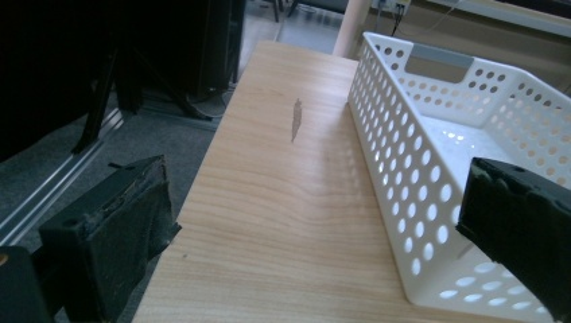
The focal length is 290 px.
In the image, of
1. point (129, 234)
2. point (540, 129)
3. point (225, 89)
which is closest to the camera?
point (129, 234)

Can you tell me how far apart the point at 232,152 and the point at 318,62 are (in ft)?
0.931

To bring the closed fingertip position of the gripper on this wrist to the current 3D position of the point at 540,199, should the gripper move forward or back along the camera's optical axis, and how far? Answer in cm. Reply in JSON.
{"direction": "back", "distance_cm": 4.8}

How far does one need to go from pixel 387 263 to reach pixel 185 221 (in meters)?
0.136

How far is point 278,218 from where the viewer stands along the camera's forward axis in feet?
0.671

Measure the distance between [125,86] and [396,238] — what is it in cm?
135.3

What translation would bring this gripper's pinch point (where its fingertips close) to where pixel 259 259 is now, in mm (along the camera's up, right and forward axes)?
(-53, -26, 65)

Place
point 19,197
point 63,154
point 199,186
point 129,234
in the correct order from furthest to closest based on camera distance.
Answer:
point 63,154 > point 19,197 > point 199,186 > point 129,234

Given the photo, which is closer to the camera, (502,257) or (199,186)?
(502,257)

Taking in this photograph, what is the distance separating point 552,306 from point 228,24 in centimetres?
145.9

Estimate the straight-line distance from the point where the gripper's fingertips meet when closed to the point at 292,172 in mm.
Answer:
134

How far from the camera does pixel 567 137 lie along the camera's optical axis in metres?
0.286

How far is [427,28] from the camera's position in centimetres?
145.1

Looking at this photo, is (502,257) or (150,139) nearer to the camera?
(502,257)

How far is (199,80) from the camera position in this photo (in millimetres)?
1328

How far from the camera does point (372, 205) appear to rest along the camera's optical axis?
23.5 centimetres

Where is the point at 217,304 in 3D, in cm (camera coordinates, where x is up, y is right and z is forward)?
(-7.5, -3.5, 15.2)

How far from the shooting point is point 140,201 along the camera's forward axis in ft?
0.234

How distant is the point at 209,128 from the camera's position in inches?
53.62

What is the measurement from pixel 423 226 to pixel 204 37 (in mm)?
1229

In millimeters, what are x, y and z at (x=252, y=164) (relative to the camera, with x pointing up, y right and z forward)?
(-3, -26, 243)

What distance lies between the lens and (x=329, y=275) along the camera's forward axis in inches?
7.04

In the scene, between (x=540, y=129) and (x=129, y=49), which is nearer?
(x=540, y=129)

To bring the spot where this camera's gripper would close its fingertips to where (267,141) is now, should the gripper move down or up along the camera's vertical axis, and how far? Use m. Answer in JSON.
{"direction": "up", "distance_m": 0.024}

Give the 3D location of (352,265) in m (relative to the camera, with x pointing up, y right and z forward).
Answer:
(-0.068, 0.044, 0.187)

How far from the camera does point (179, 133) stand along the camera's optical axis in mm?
1288

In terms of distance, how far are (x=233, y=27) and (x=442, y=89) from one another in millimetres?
1308
